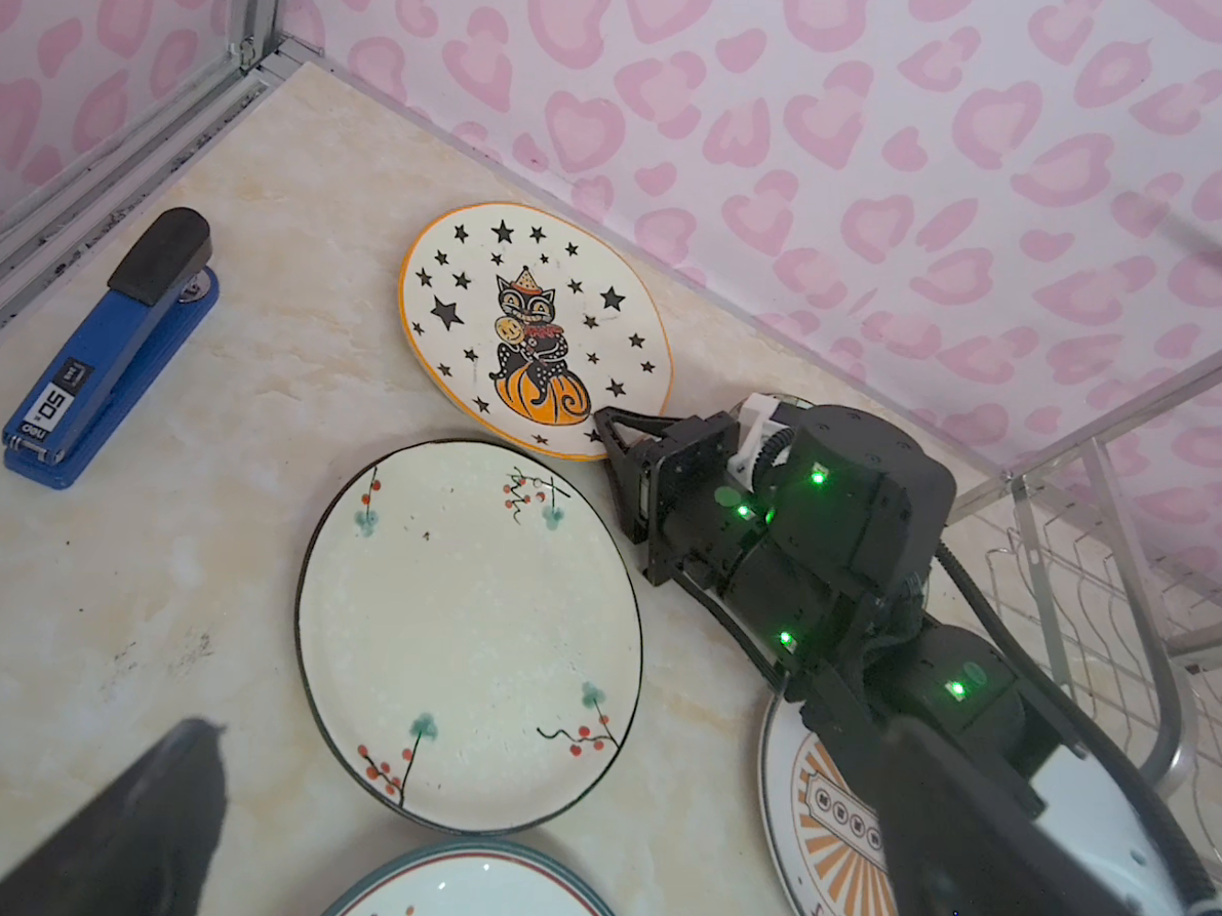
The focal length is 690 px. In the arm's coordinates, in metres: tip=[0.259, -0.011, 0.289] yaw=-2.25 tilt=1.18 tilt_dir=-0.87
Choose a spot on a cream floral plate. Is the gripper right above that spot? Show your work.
Cream floral plate: pixel (469, 637)
Going straight down, the gripper lands at: (261, 895)
Offset right in the picture ≈ 0.085 m
Offset up in the picture ≈ 0.111 m
Picture right, in the arm's axes = (cos(yaw), sin(yaw)) = (cos(-2.25), sin(-2.25)) = (-0.628, -0.778)
Picture up, in the arm's axes = (-sin(yaw), cos(yaw)) = (0.778, -0.628)
Move = offset right · picture right + offset up · picture up = 0.085 · (-0.628, -0.778) + 0.111 · (0.778, -0.628) = (0.033, -0.136) m
New position = tip + move = (0.259, -0.011) + (0.033, -0.136) = (0.292, -0.147) m
Length of the move = √(0.033² + (-0.136)²) = 0.140 m
Lined up (within 0.02 m)? 0.140 ≥ 0.02, so no
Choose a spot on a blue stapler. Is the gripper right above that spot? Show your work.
Blue stapler: pixel (117, 348)
Going straight down, the gripper lands at: (261, 895)
Offset right in the picture ≈ -0.124 m
Offset up in the picture ≈ 0.207 m
Picture right, in the arm's axes = (cos(yaw), sin(yaw)) = (cos(-2.25), sin(-2.25)) = (-0.628, -0.778)
Picture up, in the arm's axes = (-sin(yaw), cos(yaw)) = (0.778, -0.628)
Move = offset right · picture right + offset up · picture up = -0.124 · (-0.628, -0.778) + 0.207 · (0.778, -0.628) = (0.239, -0.034) m
New position = tip + move = (0.259, -0.011) + (0.239, -0.034) = (0.498, -0.045) m
Length of the move = √(0.239² + (-0.034)²) = 0.241 m
Lined up (within 0.02 m)? 0.241 ≥ 0.02, so no
